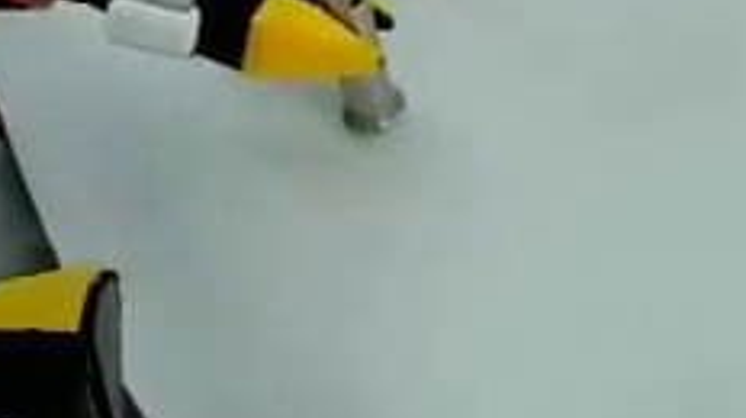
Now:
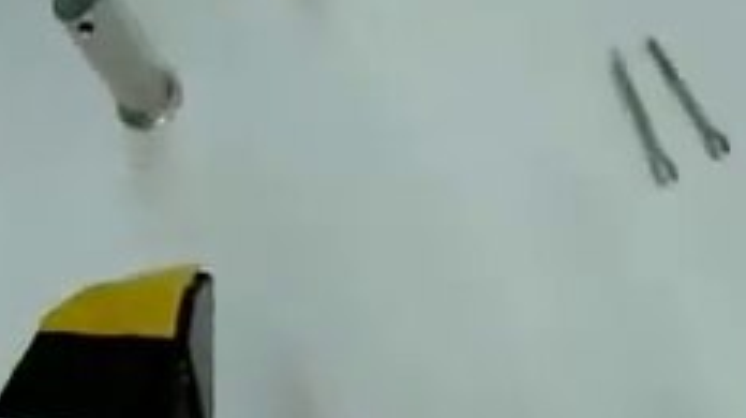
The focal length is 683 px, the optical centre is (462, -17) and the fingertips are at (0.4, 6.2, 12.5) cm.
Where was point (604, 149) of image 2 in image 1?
out of view
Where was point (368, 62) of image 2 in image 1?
[533, 14]
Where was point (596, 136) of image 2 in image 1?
out of view
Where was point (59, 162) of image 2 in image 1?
[315, 192]
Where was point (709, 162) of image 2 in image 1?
out of view
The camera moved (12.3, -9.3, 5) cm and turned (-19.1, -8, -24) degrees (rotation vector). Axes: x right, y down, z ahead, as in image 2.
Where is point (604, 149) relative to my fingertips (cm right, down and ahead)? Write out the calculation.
Match in image 1: out of view, so can't triangulate
Depth by eye ≈ 22.1 cm
Right of the camera ≈ 4.7 cm
Down from the camera ≈ 5.6 cm
Offset = (right, down, depth) - fingertips = (4.7, 5.6, 22.1) - (0.4, 6.2, 12.5) = (4.3, -0.6, 9.6) cm
Would closing now pinch that exact spot? no
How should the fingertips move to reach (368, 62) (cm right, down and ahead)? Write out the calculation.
Match in image 1: (533, 14)
Lens distortion: small
Without the rotation = (533, 14) rotated by (19.1, 8, 24) degrees = (663, -165)
Shift in x = 663 - 368 = 295 px
Pixels from centre = 663 - 462 = 201 px
Depth = (focal length · move right - pixels from centre · move ahead) / shift = (683 · 12.3 - 201 · 5) / 295 = (8400.9 - 1005) / 295 = 7395.9 / 295 = 25.1 cm
Right of the camera = (x - centre x) · depth / focal length = (368 - 462) · 25.1 / 683 = -3.5 cm
Down from the camera = (y - centre y) · depth / focal length = (62 - (-17)) · 25.1 / 683 = 2.9 cm
Offset = (right, down, depth) - fingertips = (-3.5, 2.9, 25.1) - (0.4, 6.2, 12.5) = (-3.9, -3.3, 12.6) cm
Would closing now pinch that exact spot? no
